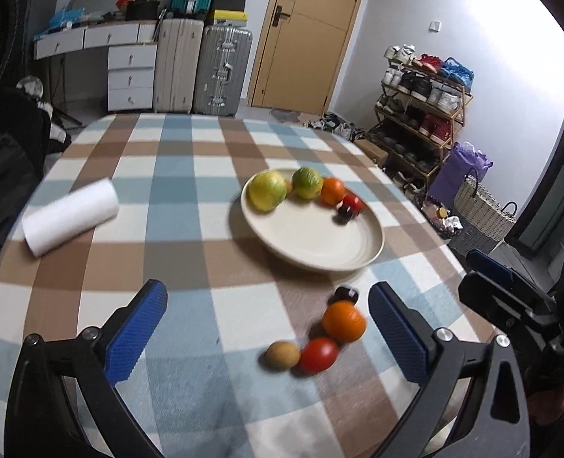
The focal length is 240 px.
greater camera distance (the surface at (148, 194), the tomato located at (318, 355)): the surface at (148, 194)
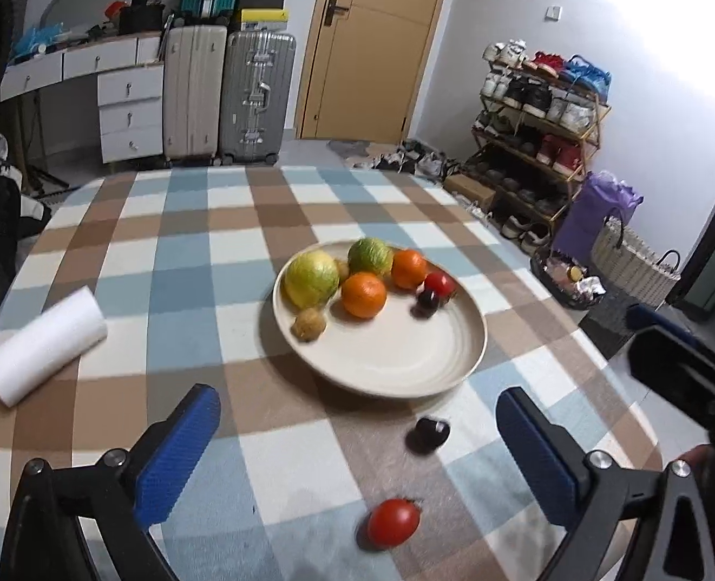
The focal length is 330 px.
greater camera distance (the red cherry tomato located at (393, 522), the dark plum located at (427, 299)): the dark plum
